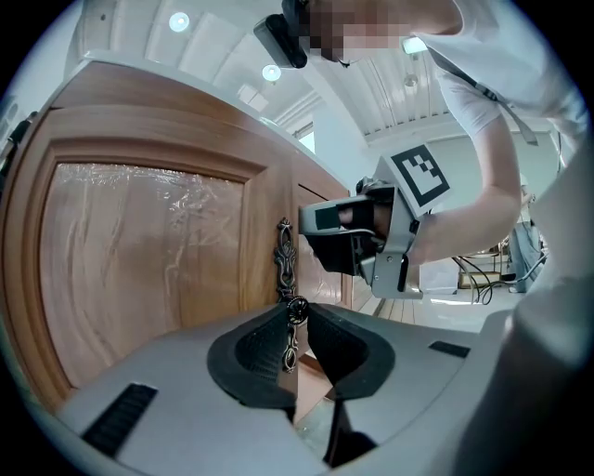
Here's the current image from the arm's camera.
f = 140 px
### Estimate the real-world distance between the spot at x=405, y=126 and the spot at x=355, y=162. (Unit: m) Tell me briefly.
Estimated: 1.33 metres.

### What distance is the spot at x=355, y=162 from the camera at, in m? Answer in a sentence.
The depth is 2.85 metres.

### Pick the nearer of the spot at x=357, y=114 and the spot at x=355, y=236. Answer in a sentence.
The spot at x=355, y=236 is closer to the camera.

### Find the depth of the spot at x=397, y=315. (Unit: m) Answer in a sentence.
That's 0.84 metres.

